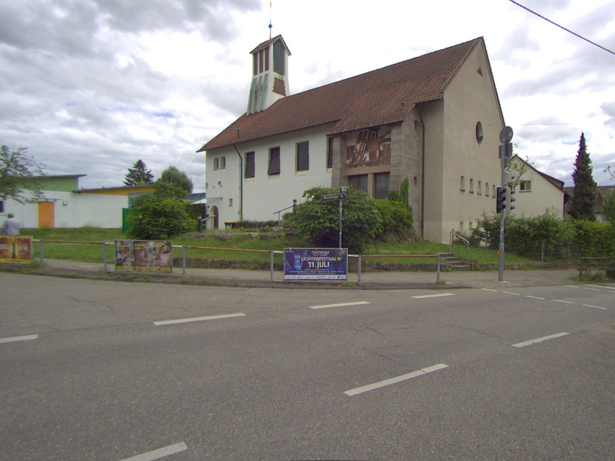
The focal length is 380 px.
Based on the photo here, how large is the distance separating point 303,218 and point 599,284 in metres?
10.5

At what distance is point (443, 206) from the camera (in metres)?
22.2

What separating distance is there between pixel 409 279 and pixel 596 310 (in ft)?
15.6

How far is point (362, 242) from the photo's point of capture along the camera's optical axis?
14989mm

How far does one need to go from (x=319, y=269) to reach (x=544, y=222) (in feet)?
45.1

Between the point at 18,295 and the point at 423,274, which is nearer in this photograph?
the point at 18,295

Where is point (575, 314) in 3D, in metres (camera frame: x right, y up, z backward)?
(5.36, -1.61, -7.25)

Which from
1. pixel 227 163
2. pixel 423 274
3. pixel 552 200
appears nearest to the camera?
pixel 423 274

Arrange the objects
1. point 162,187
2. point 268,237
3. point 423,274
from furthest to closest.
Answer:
point 162,187, point 268,237, point 423,274

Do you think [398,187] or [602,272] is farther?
[398,187]

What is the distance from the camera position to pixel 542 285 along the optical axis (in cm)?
1165

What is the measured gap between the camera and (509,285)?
1151 cm

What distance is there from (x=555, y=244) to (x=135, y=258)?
1936 centimetres

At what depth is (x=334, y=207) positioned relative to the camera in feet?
43.6

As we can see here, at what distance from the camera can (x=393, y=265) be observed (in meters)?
14.1

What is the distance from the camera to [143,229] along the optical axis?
16.9m

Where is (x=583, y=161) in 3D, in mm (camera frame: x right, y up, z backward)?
(40305, 9702, -53180)

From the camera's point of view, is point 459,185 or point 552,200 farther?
point 552,200

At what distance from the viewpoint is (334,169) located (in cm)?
2419

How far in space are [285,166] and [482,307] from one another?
2454cm

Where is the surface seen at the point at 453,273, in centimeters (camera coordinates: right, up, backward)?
(527, -150, -1334)

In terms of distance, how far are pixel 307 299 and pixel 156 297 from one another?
126 inches

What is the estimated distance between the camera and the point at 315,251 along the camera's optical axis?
36.2ft
